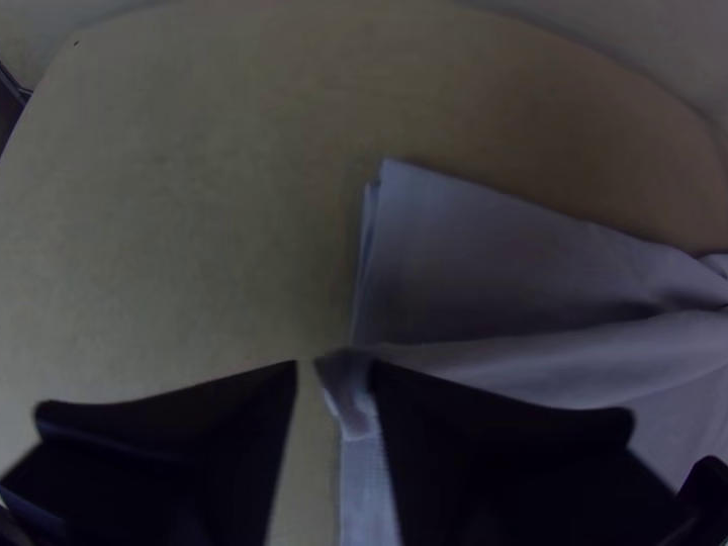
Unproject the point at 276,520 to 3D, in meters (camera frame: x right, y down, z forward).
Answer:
(-0.038, 0.116, 0.129)

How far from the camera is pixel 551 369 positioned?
14.5 cm

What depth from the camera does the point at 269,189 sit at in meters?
0.172

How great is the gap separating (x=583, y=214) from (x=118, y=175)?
0.950 feet

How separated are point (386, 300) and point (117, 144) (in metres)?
0.192

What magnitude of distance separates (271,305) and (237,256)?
1.19 inches

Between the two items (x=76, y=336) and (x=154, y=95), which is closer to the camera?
(x=76, y=336)

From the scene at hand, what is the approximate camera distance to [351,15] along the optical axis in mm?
219

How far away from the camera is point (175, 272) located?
0.156 meters

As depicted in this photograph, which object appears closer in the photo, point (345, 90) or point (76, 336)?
point (76, 336)

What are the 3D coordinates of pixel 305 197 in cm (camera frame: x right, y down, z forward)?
(-2.9, -3.8, 17.2)

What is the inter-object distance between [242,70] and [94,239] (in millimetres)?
142

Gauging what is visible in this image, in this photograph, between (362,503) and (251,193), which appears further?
(251,193)

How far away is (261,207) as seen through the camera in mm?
169

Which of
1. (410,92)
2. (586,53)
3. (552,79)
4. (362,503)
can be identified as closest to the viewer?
(362,503)

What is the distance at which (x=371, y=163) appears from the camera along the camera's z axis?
18.1cm

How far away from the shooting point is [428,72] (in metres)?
0.208

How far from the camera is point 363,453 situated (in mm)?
141

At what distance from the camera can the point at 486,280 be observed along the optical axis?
0.164 m

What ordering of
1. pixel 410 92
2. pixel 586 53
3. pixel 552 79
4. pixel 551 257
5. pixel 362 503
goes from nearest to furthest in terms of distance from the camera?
pixel 362 503 → pixel 551 257 → pixel 410 92 → pixel 552 79 → pixel 586 53

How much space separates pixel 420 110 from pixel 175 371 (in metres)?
0.199

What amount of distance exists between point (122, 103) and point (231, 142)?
103mm

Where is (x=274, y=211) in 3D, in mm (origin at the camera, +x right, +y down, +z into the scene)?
(-44, -31, 169)
